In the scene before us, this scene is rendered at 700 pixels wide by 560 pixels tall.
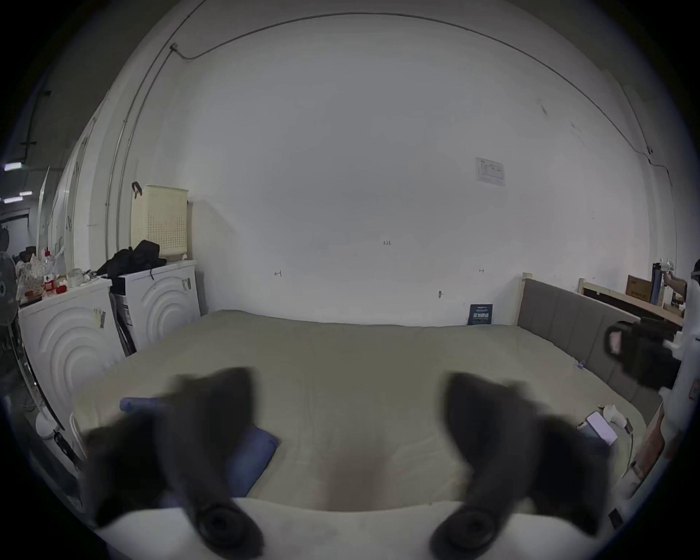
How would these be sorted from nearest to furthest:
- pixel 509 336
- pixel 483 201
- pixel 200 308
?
pixel 509 336, pixel 483 201, pixel 200 308

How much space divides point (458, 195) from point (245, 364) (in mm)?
1352

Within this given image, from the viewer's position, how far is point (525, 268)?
3.497ft

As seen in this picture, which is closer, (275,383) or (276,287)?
(275,383)

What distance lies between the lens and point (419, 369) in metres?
0.699

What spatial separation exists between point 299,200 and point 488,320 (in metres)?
1.392

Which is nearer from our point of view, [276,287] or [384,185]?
[384,185]

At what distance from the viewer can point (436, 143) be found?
38.81 inches

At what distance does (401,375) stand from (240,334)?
2.493 ft

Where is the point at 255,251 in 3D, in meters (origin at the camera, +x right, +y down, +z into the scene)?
(-0.589, -0.183, 1.188)

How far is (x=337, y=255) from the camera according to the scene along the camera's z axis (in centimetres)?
115.2

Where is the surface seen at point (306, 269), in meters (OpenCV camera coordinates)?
(-0.254, -0.063, 1.181)

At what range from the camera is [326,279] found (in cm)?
118.1

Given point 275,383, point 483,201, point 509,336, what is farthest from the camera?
point 483,201

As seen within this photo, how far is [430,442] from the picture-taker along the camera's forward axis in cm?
37.8

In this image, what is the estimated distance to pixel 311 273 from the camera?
3.883ft

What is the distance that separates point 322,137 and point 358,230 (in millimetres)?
611

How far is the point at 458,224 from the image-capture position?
3.509 feet

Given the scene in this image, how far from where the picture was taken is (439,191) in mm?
1044

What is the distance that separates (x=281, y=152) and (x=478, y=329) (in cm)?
157.5

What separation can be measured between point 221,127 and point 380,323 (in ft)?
5.806

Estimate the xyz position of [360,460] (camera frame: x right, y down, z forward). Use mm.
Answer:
(21, 394, 341)
